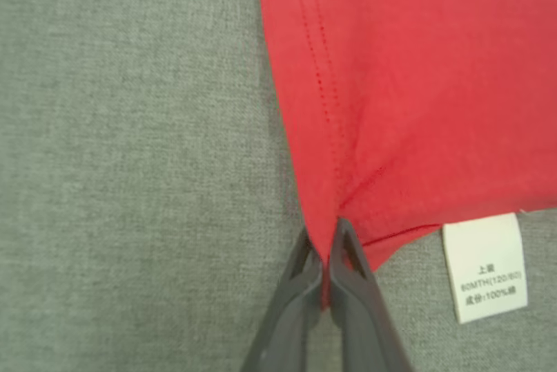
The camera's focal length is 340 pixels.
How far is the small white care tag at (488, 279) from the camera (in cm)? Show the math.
True span ≈ 2.9 cm
Edge pixels: (478, 219), (495, 314)
Span in pixels = √((495 − 478)² + (314 − 219)²) = 97 px
Distance from the camera = focal length × true span ÷ span in pixels = 340 × 2.9 ÷ 97 = 10.2 cm
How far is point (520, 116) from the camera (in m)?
0.117
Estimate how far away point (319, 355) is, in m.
0.096
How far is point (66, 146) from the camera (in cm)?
9.0
